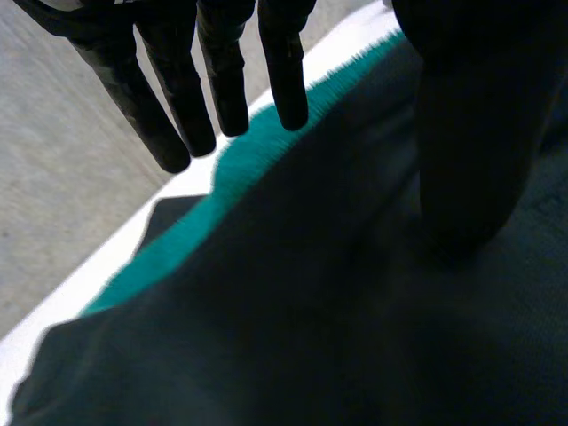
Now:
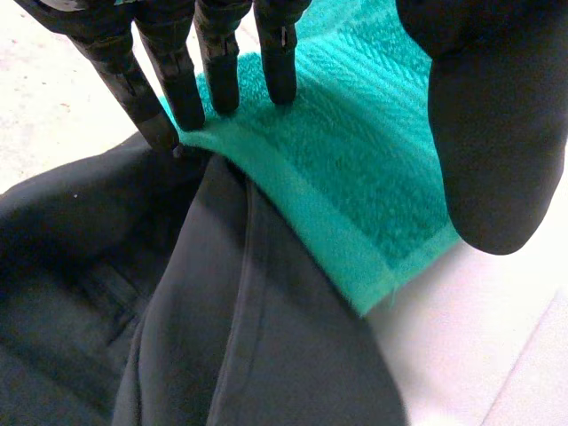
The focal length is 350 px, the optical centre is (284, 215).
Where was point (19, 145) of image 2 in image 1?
out of view
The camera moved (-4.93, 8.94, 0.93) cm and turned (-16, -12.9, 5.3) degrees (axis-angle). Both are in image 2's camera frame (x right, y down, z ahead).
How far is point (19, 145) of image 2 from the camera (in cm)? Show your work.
In image 1: out of view, so can't triangulate
Estimated depth ≈ 47.6 cm
